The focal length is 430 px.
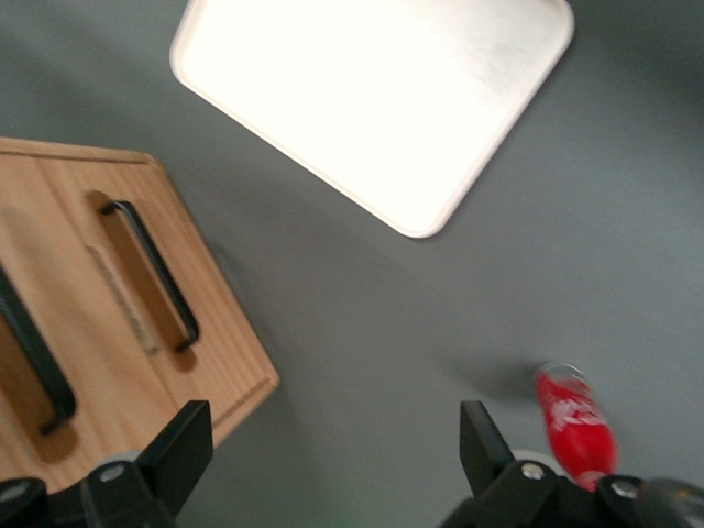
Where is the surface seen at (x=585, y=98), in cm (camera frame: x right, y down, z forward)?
(22.2, -16.2, 40.9)

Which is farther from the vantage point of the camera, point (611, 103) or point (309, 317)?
point (309, 317)

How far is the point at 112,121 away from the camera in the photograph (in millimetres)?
560

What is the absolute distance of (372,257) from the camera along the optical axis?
0.500 metres

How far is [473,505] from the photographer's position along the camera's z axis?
79 millimetres

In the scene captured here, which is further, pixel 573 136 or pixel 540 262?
pixel 540 262

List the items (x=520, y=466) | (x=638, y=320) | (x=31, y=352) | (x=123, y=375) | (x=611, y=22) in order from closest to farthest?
1. (x=520, y=466)
2. (x=31, y=352)
3. (x=123, y=375)
4. (x=611, y=22)
5. (x=638, y=320)

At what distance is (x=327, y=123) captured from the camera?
0.481 m

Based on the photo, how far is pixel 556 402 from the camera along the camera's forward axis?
39.9 cm

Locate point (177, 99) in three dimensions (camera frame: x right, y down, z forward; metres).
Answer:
(-0.225, -0.207, 0.528)

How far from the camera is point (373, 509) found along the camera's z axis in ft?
1.868

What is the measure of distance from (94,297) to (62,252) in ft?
0.157

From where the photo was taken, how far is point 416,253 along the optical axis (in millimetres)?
485

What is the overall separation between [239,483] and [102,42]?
636mm

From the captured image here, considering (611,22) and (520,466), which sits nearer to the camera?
(520,466)

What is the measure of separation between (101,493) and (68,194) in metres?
0.403

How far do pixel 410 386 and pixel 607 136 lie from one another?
0.345 m

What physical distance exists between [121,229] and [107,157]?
3.85 inches

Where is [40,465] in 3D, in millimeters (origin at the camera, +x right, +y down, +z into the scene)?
(-214, 136, 284)

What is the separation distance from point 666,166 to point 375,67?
0.305 m

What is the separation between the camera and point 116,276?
411 millimetres

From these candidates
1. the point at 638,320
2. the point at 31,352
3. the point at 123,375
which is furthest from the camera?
the point at 638,320

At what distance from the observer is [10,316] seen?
0.280 metres
